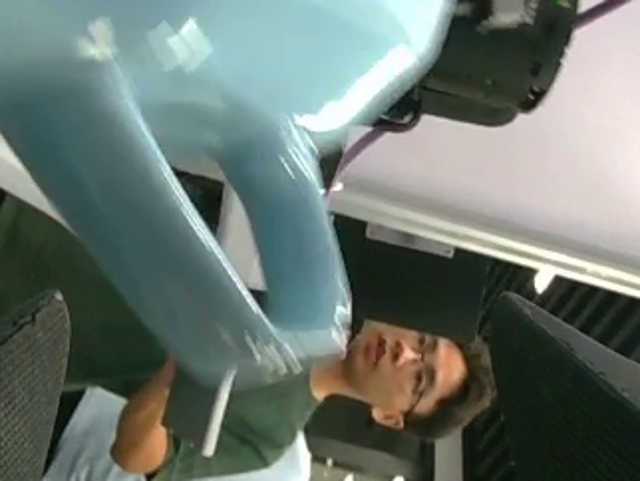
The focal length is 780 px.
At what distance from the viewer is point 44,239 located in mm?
1243

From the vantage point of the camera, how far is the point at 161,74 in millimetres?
102

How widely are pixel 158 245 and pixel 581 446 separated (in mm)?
58

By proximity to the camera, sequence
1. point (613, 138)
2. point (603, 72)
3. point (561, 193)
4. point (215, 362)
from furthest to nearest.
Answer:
point (561, 193) > point (613, 138) > point (603, 72) > point (215, 362)

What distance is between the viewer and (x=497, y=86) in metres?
0.303

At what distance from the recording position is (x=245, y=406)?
4.395 ft

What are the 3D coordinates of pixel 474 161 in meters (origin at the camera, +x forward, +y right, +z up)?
(0.826, 0.162, 0.083)

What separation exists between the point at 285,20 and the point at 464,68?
0.201m

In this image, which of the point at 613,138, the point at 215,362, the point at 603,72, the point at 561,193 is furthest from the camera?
the point at 561,193

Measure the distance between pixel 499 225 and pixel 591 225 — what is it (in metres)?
0.098

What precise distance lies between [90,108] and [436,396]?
4.215 ft

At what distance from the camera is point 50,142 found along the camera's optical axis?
0.095 meters

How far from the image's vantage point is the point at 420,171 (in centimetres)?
84.7

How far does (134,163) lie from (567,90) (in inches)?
28.16

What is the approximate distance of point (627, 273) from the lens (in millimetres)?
891

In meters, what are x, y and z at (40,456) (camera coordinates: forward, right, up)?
(0.123, -0.044, -0.034)

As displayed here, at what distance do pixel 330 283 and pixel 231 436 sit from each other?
1.276 meters

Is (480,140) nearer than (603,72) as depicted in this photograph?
No

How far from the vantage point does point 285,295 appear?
0.126 metres

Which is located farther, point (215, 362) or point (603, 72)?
point (603, 72)

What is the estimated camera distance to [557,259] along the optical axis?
887 mm

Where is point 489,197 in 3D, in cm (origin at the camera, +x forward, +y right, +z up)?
(85.9, 18.5, 4.7)
